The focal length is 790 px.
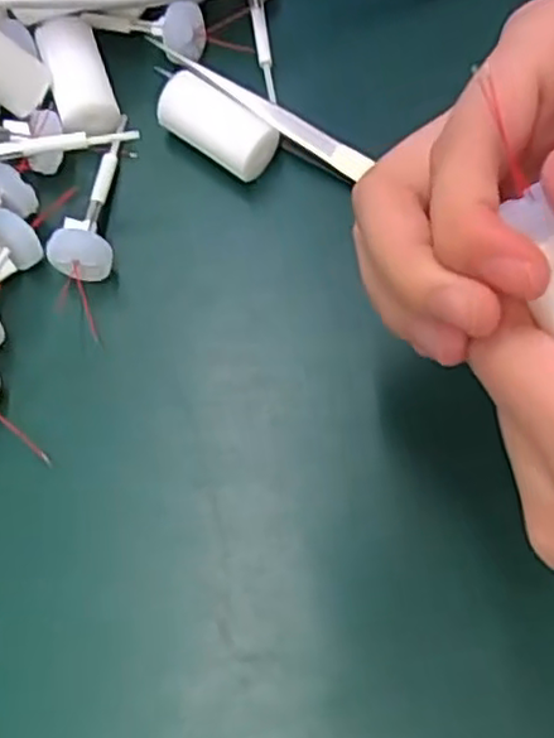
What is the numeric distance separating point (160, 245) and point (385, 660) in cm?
16.1

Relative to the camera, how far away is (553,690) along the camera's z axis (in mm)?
219

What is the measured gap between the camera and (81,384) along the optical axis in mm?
263

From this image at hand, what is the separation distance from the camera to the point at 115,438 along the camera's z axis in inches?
10.12

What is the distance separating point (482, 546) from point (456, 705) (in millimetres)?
48

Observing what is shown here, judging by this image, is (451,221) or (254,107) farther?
(254,107)

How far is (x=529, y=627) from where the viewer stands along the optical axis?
22.6 centimetres

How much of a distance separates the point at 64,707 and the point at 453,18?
0.295 meters

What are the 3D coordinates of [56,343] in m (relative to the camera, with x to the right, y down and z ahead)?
(-0.074, -0.008, 0.268)

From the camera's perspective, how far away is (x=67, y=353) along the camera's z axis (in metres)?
0.266

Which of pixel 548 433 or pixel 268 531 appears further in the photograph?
pixel 268 531

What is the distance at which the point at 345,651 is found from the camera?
0.756 ft

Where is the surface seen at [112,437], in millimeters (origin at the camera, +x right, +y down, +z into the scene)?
(-53, 22, 257)

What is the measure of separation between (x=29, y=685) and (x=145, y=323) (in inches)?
4.81

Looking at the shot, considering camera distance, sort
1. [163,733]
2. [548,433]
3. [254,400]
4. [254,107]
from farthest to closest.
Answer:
[254,107] → [254,400] → [163,733] → [548,433]

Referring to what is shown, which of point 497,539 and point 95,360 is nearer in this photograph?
point 497,539

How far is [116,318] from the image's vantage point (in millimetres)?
274

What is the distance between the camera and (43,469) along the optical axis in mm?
251

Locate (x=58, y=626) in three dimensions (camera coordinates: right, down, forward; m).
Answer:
(-0.067, 0.079, 0.237)

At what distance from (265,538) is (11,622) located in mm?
82

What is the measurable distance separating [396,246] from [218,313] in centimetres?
11.8

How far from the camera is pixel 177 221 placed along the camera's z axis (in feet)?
0.957

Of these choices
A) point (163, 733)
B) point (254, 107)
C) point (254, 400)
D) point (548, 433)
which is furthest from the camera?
point (254, 107)
